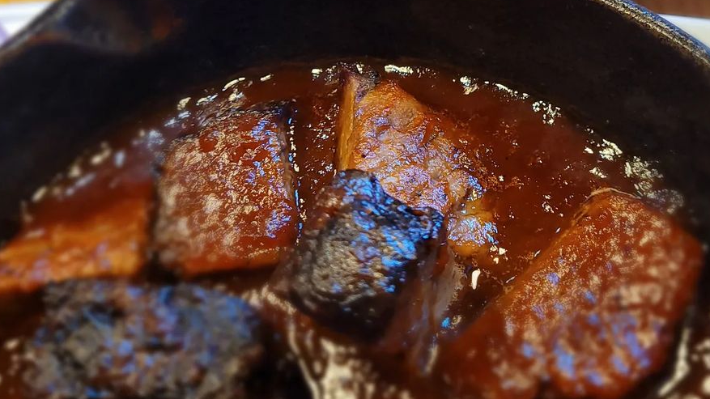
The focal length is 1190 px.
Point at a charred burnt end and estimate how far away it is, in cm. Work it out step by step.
Pixel: (152, 354)
Edge pixels: (31, 341), (280, 372)
Span in pixels = sqrt((280 - 31)^2 + (372 - 341)^2) = 251 px
Actual span ≈ 4.7 cm
Distance from the camera = focal length * actual span / span in pixels = 1190 * 4.7 / 251 = 22.3 cm
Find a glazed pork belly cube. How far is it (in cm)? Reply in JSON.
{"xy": [582, 315], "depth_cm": 22.7}
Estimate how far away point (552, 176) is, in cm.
24.6
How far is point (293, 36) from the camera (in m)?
0.260
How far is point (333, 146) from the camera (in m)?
0.252
